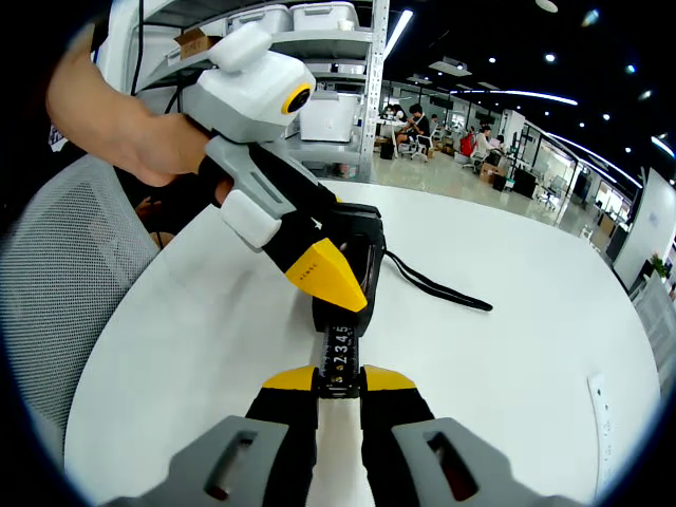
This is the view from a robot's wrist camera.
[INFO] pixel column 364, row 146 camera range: 812 mm
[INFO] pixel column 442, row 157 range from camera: 4364 mm
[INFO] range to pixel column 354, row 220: 153 mm
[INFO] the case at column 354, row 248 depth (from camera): 156 mm
